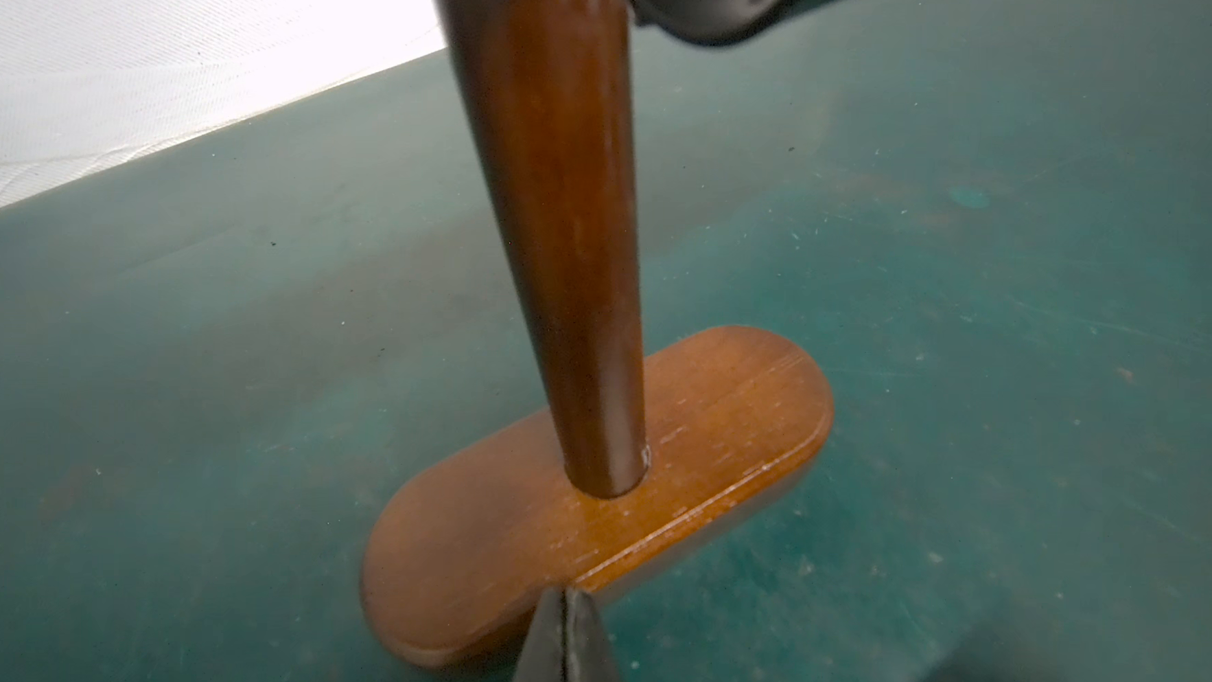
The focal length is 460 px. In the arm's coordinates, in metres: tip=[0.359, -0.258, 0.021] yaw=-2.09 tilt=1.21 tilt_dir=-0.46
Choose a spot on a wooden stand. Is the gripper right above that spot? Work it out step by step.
Wooden stand: at (486, 567)
Spot straight below the gripper: (574, 636)
Gap right in the picture ≈ -0.018 m
Gap up in the picture ≈ 0.010 m
Picture right, in the arm's axes = (cos(yaw), sin(yaw)) = (cos(-2.09), sin(-2.09)) = (-0.496, -0.868)
Picture up, in the arm's axes = (-sin(yaw), cos(yaw)) = (0.868, -0.496)
Move = gap right × picture right + gap up × picture up = -0.018 × (-0.496, -0.868) + 0.010 × (0.868, -0.496) = (0.018, 0.011) m
Goal = tip + move = (0.359, -0.258) + (0.018, 0.011) = (0.377, -0.247) m
Length of the move = √(0.018² + 0.011²) = 0.021 m
Lined up (within 0.02 m)? 0.021 ≥ 0.02, so no
